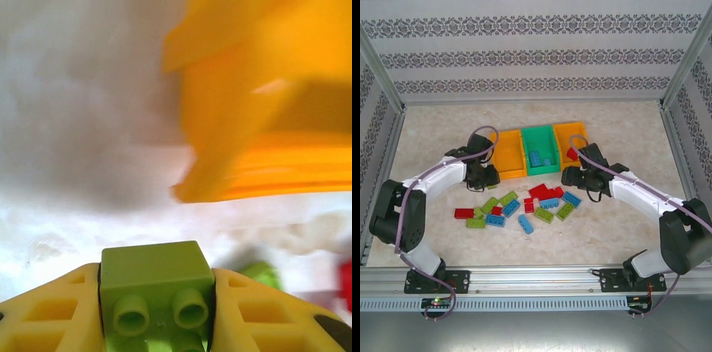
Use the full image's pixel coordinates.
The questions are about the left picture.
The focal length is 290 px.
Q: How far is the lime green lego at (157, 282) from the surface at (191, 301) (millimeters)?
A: Looks like 10 millimeters.
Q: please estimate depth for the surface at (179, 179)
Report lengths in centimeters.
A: About 14.0 centimeters from the camera.
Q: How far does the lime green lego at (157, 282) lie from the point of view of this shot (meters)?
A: Approximately 0.073 meters.
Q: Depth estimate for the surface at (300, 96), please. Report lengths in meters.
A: The surface at (300, 96) sits about 0.148 meters away.
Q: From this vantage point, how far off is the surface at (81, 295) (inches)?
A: Looks like 2.8 inches.
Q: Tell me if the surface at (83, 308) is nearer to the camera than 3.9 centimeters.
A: No.
